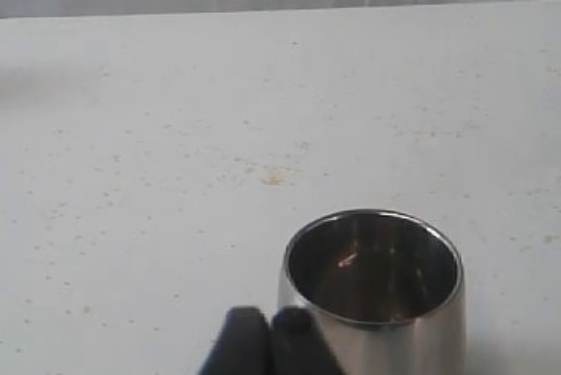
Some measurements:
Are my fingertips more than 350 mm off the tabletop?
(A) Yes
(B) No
B

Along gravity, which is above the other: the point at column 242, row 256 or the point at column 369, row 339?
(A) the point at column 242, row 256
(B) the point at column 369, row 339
B

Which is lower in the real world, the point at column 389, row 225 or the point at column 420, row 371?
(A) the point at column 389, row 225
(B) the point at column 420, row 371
B

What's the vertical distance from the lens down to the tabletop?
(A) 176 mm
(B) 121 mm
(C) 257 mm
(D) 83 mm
C

